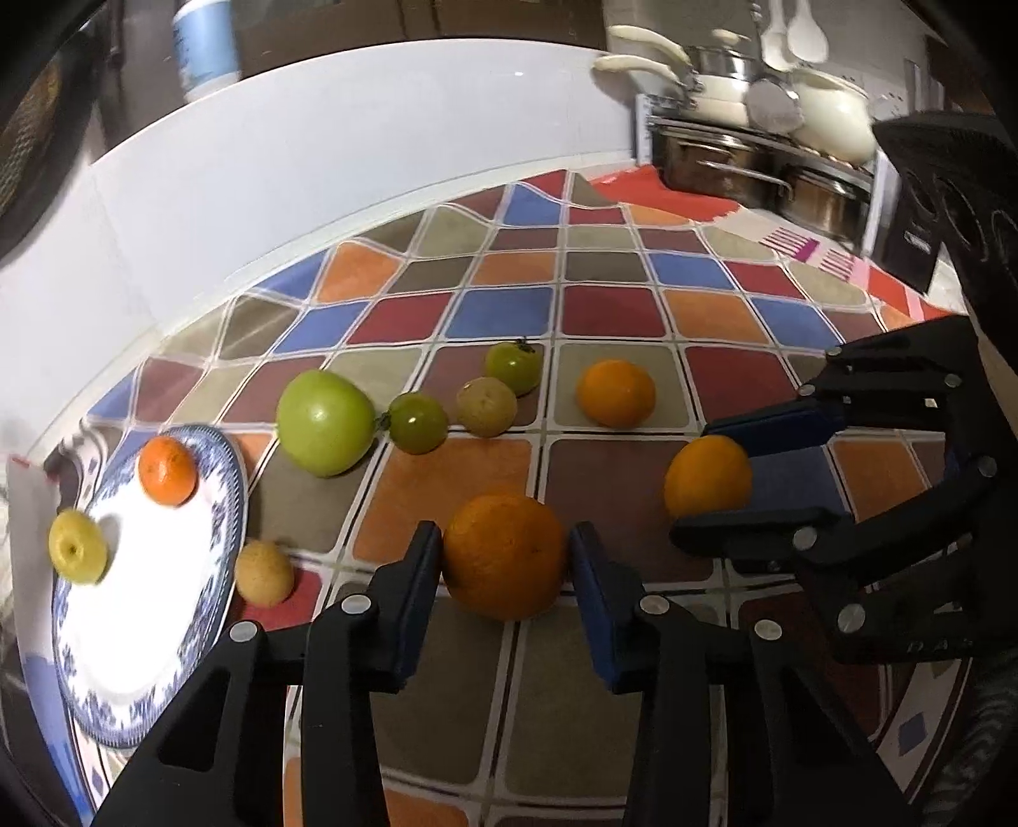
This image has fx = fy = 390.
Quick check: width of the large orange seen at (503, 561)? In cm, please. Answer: Approx. 3.6 cm.
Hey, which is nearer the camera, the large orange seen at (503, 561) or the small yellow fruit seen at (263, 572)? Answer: The large orange.
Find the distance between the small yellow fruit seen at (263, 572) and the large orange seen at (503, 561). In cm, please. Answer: Approx. 9.7 cm.
